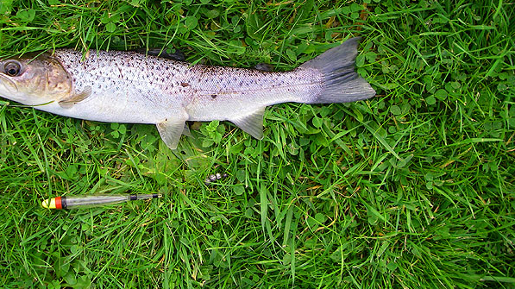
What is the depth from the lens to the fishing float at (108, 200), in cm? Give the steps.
Opposite edges: (41, 203), (158, 197)
Physical size parallel to the image plane: about 9.6 cm
Size in the image = sqrt((158 - 41)^2 + (203 - 197)^2) = 117 px
Focal length: about 660 px
Depth = focal length * physical size / size in the image = 660 * 9.6 / 117 = 54.2 cm
